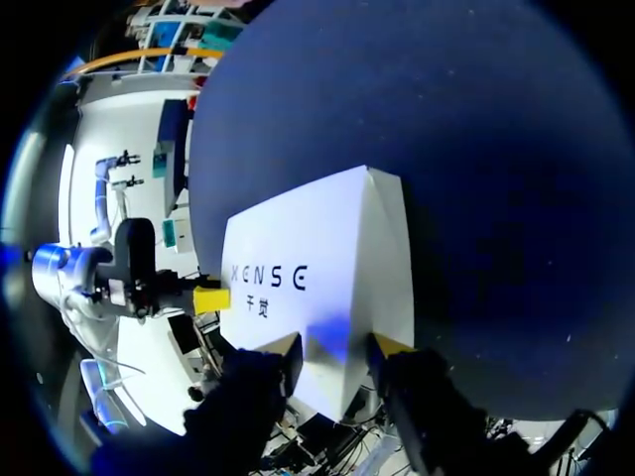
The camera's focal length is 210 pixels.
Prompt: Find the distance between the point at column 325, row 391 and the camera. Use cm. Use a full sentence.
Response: The point at column 325, row 391 is at a depth of 10.6 cm.

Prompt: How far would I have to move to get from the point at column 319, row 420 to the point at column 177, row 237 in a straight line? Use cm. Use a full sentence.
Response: The estimated distance from the point at column 177, row 237 to the point at column 319, row 420 is 253.9 cm.

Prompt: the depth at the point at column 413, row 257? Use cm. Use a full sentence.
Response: The point at column 413, row 257 has a depth from the camera of 14.2 cm.

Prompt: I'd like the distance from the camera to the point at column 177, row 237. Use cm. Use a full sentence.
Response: The estimated depth of the point at column 177, row 237 from the camera is 210.6 cm.

